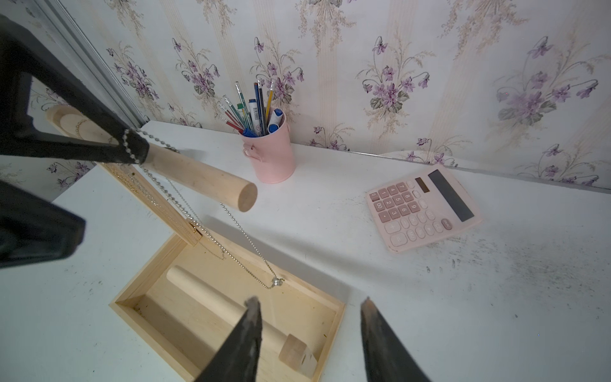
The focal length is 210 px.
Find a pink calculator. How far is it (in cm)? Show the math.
Pixel: (423, 208)
Edge pixels: (377, 227), (465, 191)
Size in pixels = √((465 − 377)² + (227 − 191)²) = 95 px
Physical size ≈ 14.9 cm
Distance = focal length × physical size / size in pixels = 210 × 14.9 / 95 = 32.9 cm
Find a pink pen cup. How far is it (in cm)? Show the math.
Pixel: (268, 150)
Edge pixels: (251, 163), (290, 145)
Size in pixels = √((290 − 251)² + (163 − 145)²) = 43 px
Physical size ≈ 8.3 cm
Distance = focal length × physical size / size in pixels = 210 × 8.3 / 43 = 40.5 cm
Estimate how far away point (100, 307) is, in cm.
34.1
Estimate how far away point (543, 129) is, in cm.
36.6
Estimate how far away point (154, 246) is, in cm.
39.8
